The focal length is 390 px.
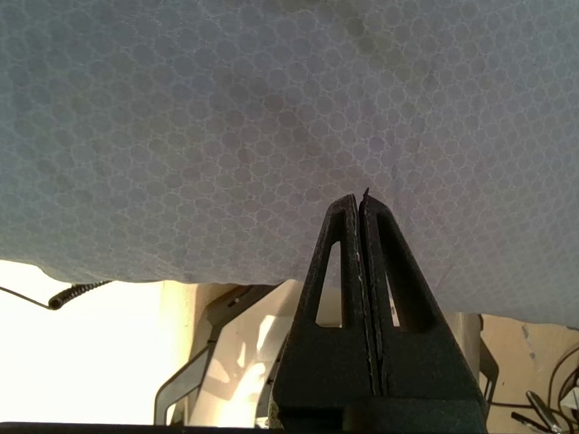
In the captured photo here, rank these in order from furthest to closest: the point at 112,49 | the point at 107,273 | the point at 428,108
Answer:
the point at 107,273 → the point at 428,108 → the point at 112,49

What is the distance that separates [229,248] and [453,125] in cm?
11.9

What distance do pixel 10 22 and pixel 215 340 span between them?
45.5 centimetres

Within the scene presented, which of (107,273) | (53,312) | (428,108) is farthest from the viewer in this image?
(53,312)

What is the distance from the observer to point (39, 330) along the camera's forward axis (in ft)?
2.198

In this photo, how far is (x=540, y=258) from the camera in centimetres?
22.0

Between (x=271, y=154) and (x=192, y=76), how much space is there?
1.61 inches

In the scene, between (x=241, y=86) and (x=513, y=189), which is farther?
(x=513, y=189)

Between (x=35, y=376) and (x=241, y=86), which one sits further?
(x=35, y=376)

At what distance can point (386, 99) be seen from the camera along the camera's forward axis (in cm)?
16.3

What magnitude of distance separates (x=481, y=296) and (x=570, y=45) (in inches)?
5.67

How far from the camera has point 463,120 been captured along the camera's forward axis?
0.572 feet

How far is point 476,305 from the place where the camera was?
240mm

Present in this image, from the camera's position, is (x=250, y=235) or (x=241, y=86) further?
(x=250, y=235)

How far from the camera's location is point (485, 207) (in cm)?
19.7

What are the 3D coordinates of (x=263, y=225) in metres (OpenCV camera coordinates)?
(-0.011, 0.004, 0.181)

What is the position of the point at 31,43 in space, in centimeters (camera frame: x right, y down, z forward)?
(-8.5, -5.8, 13.8)

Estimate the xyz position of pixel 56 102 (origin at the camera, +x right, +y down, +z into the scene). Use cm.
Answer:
(-8.2, -4.1, 14.6)

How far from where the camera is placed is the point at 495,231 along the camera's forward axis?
206 mm

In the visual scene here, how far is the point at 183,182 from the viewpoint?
0.165 m

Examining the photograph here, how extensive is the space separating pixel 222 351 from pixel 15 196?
0.410 meters

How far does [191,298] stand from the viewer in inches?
27.84

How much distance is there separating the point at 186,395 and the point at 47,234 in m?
0.429
